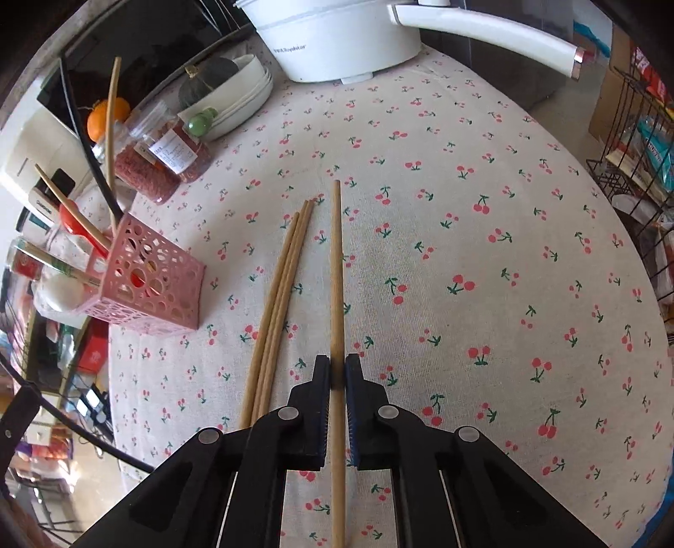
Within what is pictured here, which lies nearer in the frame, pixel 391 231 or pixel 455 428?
pixel 455 428

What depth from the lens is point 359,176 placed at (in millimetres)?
201

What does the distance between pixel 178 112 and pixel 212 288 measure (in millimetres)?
283

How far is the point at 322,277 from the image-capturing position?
0.180 metres

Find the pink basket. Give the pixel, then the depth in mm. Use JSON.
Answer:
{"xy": [156, 287], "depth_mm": 166}

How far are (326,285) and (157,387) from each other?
0.200 m

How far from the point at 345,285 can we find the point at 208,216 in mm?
181

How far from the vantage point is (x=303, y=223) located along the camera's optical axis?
197mm

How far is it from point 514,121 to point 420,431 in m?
0.284

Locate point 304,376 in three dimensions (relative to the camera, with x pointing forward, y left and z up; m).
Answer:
(0.161, 0.022, -0.051)

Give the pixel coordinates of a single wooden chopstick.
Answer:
(336,253)

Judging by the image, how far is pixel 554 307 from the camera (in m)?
0.122

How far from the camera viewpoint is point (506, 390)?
11.9 cm

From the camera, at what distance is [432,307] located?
0.151m

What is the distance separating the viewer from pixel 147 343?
0.224 metres

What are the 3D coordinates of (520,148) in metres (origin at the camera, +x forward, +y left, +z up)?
(0.161, -0.162, 0.132)

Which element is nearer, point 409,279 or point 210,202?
point 409,279

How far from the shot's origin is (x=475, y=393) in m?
0.126

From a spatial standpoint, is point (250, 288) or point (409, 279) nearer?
point (409, 279)
